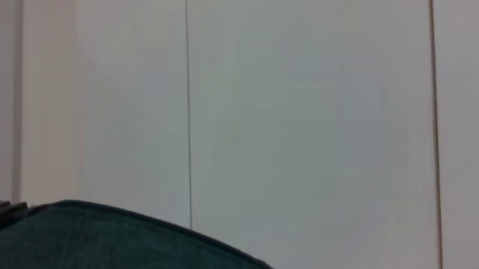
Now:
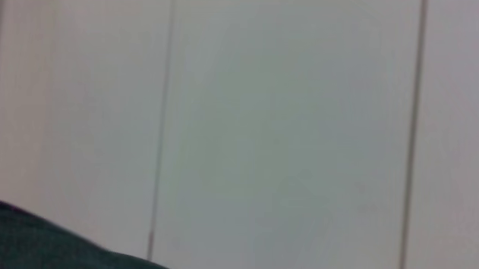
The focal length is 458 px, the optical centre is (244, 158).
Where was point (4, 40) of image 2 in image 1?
[37, 69]
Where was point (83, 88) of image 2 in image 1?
[116, 107]
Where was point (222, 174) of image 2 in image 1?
[258, 175]
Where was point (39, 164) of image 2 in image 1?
[82, 183]
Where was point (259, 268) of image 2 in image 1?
[303, 262]
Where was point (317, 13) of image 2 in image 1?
[335, 12]
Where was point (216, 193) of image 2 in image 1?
[254, 194]
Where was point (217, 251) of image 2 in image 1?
[260, 249]
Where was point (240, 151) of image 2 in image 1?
[273, 151]
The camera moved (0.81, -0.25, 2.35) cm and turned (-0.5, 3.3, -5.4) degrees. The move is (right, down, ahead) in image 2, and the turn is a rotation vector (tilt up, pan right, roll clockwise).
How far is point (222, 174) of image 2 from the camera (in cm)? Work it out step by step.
Same point in image 1: (258, 175)
Lens distortion: small
Without the rotation = (258, 175) rotated by (0.5, -3.3, 5.4) degrees = (230, 171)
Disparity in x = 230 - 222 = 8 px, too small to triangulate
Depth ~ 53.2 cm
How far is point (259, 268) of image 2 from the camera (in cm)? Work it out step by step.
Same point in image 1: (303, 262)
Lens distortion: small
Without the rotation = (303, 262) rotated by (0.5, -3.3, 5.4) degrees = (267, 261)
Disparity in x = 267 - 259 = 8 px, too small to triangulate
Depth ~ 48.6 cm
